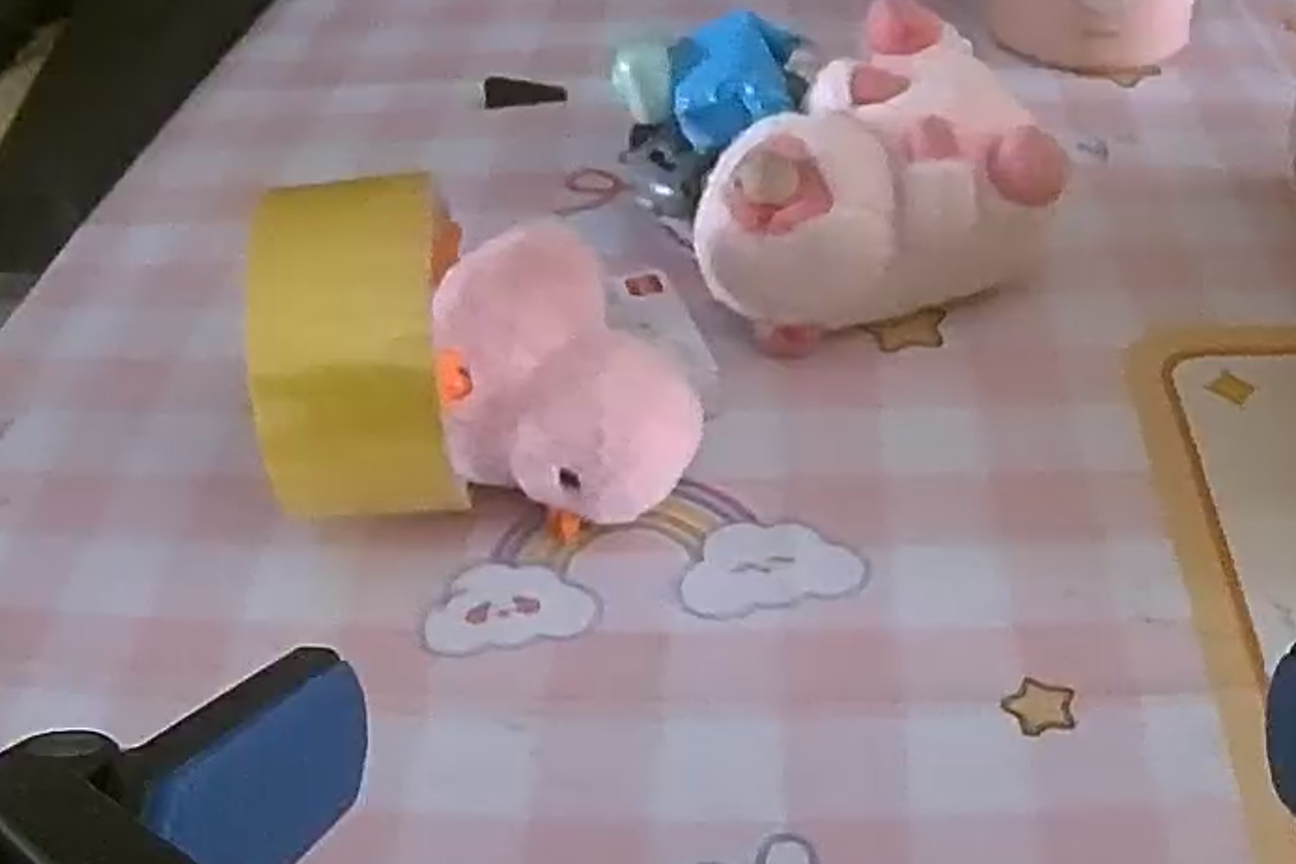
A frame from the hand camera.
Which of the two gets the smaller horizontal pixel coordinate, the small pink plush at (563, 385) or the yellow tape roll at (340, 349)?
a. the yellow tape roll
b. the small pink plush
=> a. the yellow tape roll
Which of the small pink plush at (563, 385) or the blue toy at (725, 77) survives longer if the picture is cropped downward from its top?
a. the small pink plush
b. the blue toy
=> a. the small pink plush
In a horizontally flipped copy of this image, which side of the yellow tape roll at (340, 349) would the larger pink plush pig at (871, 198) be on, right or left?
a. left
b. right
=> a. left
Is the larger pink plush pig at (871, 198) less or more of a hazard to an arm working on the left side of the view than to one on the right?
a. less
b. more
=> a. less
